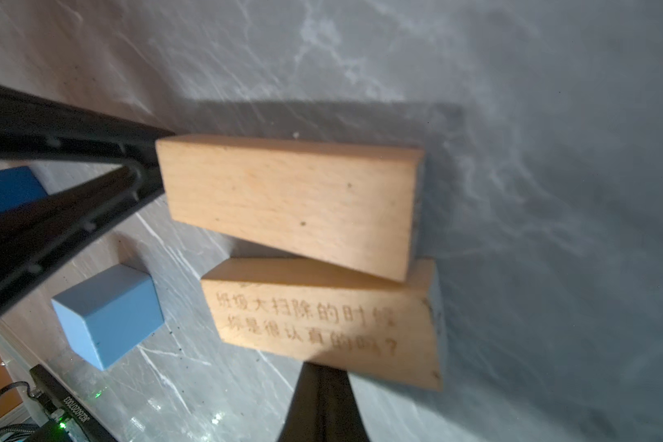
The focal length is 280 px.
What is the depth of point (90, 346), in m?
0.122
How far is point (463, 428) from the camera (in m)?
0.081
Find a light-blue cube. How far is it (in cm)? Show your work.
Pixel: (109, 315)
Edge pixels: (93, 276), (129, 350)
Size in pixels = √((129 - 93)² + (350 - 276)²) = 82 px
Actual size ≈ 3.9 cm
Distance = focal length × actual size / size in pixels = 280 × 3.9 / 82 = 13.3 cm
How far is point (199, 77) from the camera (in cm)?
8.6
